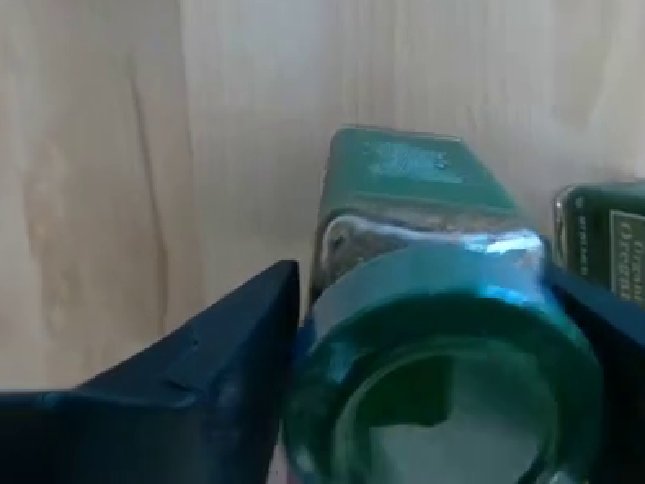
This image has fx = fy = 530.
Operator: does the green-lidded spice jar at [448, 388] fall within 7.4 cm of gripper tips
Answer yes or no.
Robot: Yes.
